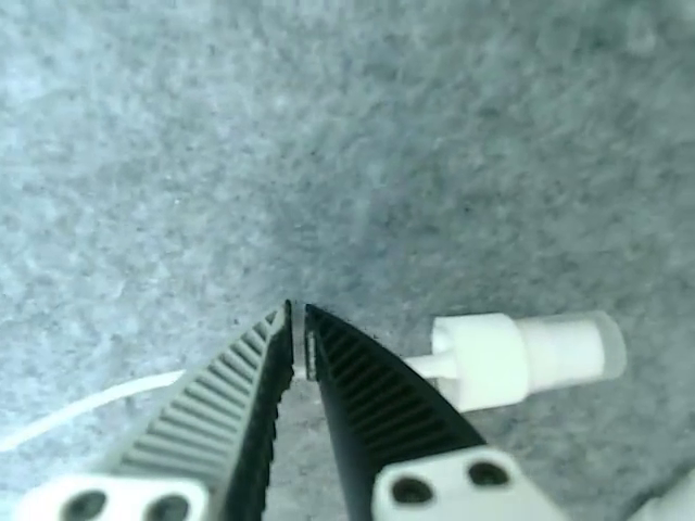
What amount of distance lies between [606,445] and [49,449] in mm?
174

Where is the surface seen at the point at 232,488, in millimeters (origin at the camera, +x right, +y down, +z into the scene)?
(-18, 36, 78)

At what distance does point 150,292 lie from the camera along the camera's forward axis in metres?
0.126

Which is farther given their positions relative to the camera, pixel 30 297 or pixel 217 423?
pixel 30 297

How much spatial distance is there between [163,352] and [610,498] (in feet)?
0.532

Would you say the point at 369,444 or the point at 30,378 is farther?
the point at 30,378

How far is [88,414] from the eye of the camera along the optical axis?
0.460ft

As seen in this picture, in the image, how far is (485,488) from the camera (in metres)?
0.074

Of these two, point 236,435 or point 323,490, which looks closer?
point 236,435

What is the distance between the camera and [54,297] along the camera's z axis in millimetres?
125

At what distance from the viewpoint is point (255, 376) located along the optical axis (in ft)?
0.336

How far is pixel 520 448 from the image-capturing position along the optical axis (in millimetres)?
159

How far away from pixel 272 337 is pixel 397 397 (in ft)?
0.111

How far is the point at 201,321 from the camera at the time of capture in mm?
131

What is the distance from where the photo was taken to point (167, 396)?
9.7cm

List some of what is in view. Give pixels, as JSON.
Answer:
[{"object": "grey mat", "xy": [434, 130]}]

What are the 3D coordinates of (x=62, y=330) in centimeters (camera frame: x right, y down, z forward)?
(-7.5, 1.7, 13.1)

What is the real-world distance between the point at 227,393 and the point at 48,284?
0.199 feet
